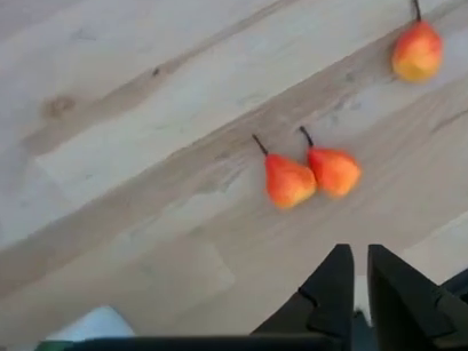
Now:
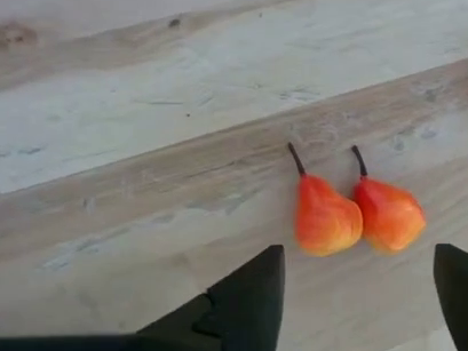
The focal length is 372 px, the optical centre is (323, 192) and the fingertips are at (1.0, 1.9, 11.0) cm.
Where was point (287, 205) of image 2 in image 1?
[261, 179]
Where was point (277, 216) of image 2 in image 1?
[256, 188]
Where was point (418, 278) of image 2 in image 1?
[375, 215]
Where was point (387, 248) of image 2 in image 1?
[335, 194]
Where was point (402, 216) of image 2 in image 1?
[341, 170]
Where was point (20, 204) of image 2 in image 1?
[89, 213]
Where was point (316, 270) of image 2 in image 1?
[292, 222]
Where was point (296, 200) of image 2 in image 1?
[266, 174]
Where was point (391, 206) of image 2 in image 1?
[332, 164]
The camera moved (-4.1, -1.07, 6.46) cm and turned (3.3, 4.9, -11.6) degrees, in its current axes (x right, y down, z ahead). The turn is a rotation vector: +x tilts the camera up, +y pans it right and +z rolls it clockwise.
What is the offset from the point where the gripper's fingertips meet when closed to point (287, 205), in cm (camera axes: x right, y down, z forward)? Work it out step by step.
Match in image 1: (261, 179)
Lens distortion: small
With the camera's turn undone = (261, 179) rotated by (-3.3, -4.9, 11.6) degrees = (230, 185)
Shift in x = 230 - 287 = -57 px
Pixels from centre = 230 - 323 = -93 px
Depth = (focal length * move right - pixels from centre * move ahead) / shift = (372 * (-4.1) - (-93) * 6.46) / (-57) = (-1525.2 - (-600.78)) / (-57) = -924.42 / (-57) = 16.2 cm
Right of the camera = (x - centre x) * depth / focal length = (287 - 323) * 16.2 / 372 = -1.6 cm
Down from the camera = (y - centre y) * depth / focal length = (205 - 192) * 16.2 / 372 = 0.6 cm
Offset = (right, down, depth) - fingertips = (-1.6, 0.6, 16.2) - (1.0, 1.9, 11.0) = (-2.6, -1.3, 5.2) cm
Between the fingers? no
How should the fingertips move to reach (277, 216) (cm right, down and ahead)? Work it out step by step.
Match in image 1: (256, 188)
Lens distortion: small
With the camera's turn undone = (256, 188) rotated by (-3.3, -4.9, 11.6) degrees = (223, 193)
Shift in x = 223 - 277 = -54 px
Pixels from centre = 223 - 323 = -100 px
Depth = (focal length * move right - pixels from centre * move ahead) / shift = (372 * (-4.1) - (-100) * 6.46) / (-54) = (-1525.2 - (-646)) / (-54) = -879.2 / (-54) = 16.3 cm
Right of the camera = (x - centre x) * depth / focal length = (277 - 323) * 16.3 / 372 = -2.0 cm
Down from the camera = (y - centre y) * depth / focal length = (216 - 192) * 16.3 / 372 = 1.1 cm
Offset = (right, down, depth) - fingertips = (-2.0, 1.1, 16.3) - (1.0, 1.9, 11.0) = (-3.0, -0.8, 5.3) cm
Between the fingers? no
